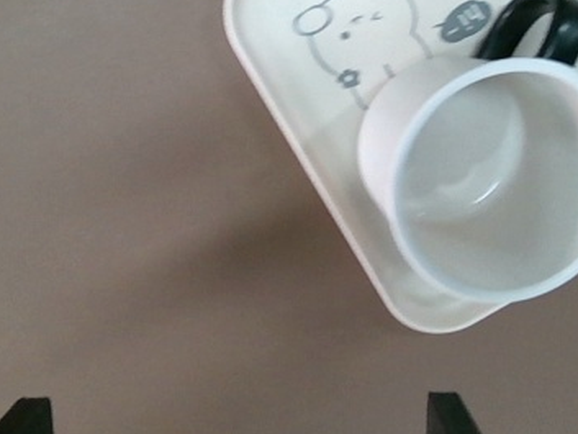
Of the spot at (54,33) and the spot at (392,292), the more remote from the camera is the spot at (392,292).
Straight-line distance, the spot at (257,72) to the spot at (130,198): 8.8 centimeters.
The distance of the spot at (382,428) from the spot at (392,292) is about 8.5 centimeters.
Seen from the camera, the spot at (257,72) lies at a depth of 29.8 centimeters.
The spot at (315,28) and the spot at (54,33) are 12.1 centimeters apart.
Weighing the spot at (382,428) against the spot at (130,198) for camera distance, the nearer is the spot at (130,198).
Relative to the camera, the spot at (519,164) sits at a depth of 32.5 centimeters.
The z-distance from the camera to the spot at (315,28) is 29.6 centimeters.
